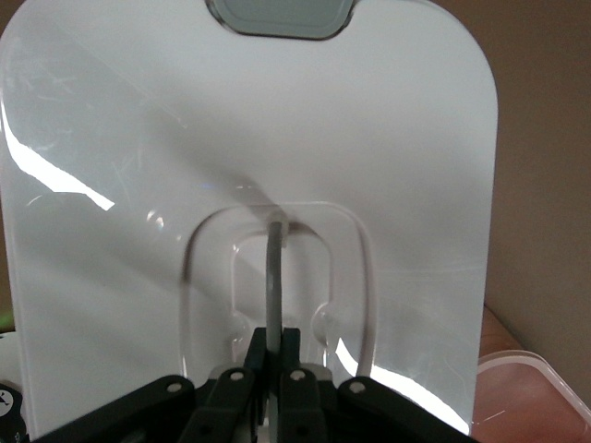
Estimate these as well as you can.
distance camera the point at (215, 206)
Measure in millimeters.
187 millimeters

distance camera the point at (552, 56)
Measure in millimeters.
367 millimeters

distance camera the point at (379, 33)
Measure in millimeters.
174 millimeters

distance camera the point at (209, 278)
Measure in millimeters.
195 millimeters

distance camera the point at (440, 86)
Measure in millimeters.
183 millimeters

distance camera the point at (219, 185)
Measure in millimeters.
185 millimeters

